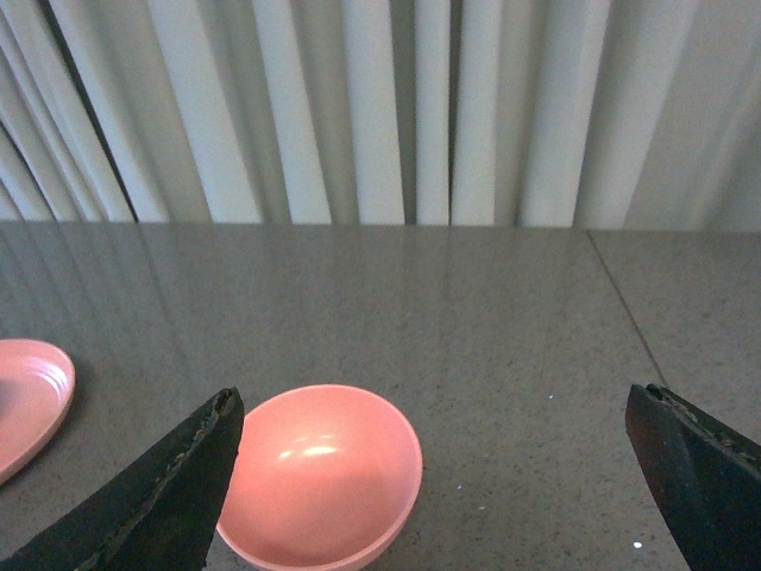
**Question:** Do we move right or left to line up with the bowl at pixel (326, 478)?
**Answer:** left

**Question:** What's the camera's distance to the bowl at pixel (326, 478)? Round it.
**Answer:** 35 cm

**Question:** Find how much the bowl at pixel (326, 478) is above or below the end effector axis, per the wrist camera. Round it.
**Answer:** down: 23 cm

